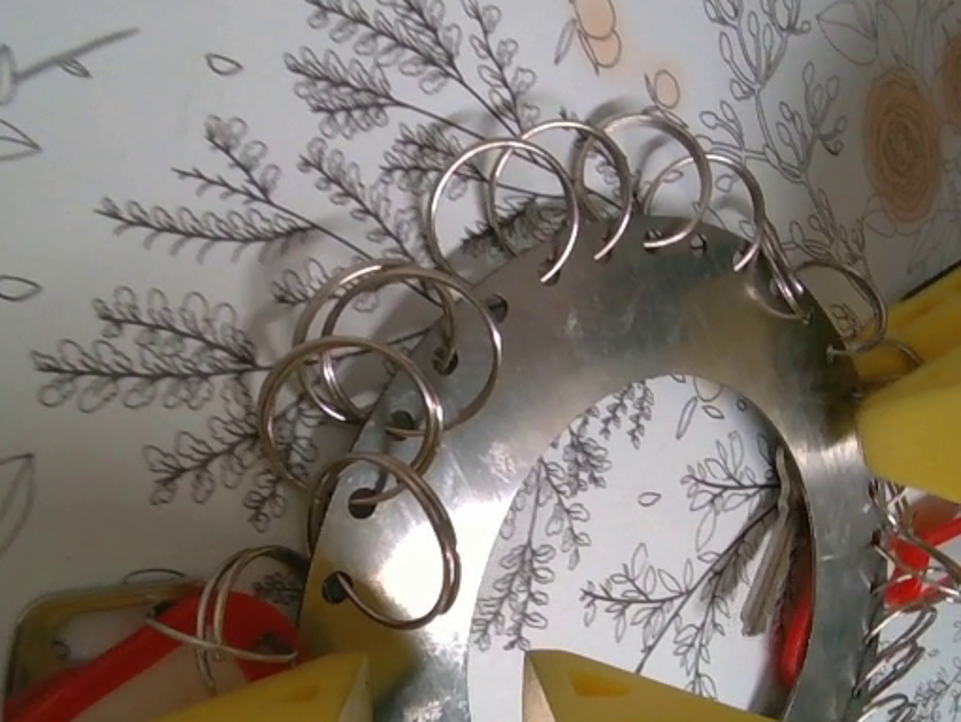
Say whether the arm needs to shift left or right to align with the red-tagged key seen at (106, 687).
Left

